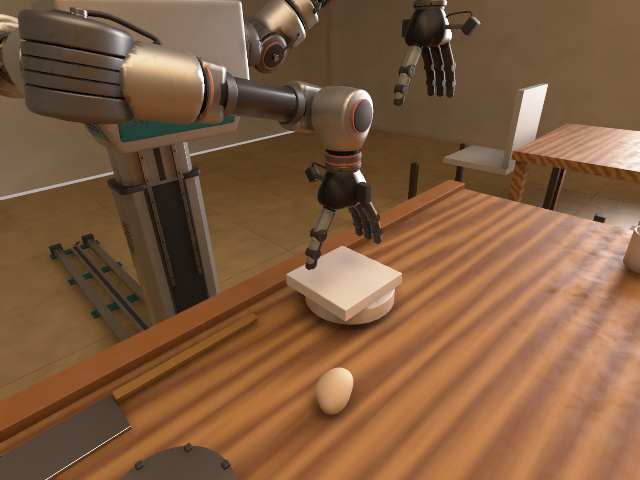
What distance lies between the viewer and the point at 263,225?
2911 mm

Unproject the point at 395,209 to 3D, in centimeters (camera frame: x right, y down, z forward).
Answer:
(22.5, -9.1, 113.5)

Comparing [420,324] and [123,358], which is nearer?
[123,358]

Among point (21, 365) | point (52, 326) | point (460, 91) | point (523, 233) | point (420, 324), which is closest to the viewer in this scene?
point (420, 324)

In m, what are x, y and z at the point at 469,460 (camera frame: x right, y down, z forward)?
(0.190, 0.280, 0.484)

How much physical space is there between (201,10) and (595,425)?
0.967 m

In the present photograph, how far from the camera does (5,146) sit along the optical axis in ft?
11.565

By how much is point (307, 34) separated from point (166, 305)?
210.80 inches

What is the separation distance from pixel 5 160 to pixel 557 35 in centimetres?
544.2

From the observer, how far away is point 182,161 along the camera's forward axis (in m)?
1.041

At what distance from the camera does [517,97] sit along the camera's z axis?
2.253m

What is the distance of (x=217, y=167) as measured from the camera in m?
4.265

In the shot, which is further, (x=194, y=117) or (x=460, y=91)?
(x=460, y=91)

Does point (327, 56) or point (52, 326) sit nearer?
point (52, 326)

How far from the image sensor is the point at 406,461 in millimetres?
486

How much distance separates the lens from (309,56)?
562.0cm

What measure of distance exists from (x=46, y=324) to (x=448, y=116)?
4664 millimetres

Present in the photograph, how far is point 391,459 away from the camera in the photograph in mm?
488

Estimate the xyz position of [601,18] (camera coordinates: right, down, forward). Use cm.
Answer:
(258.2, -203.2, 349.8)

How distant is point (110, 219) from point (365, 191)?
305.4cm

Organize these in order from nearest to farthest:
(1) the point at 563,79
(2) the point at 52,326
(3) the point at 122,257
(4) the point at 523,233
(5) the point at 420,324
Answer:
(5) the point at 420,324 < (4) the point at 523,233 < (2) the point at 52,326 < (3) the point at 122,257 < (1) the point at 563,79

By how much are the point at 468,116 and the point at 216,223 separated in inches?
135.13

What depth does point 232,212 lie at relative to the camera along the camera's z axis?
314.5cm
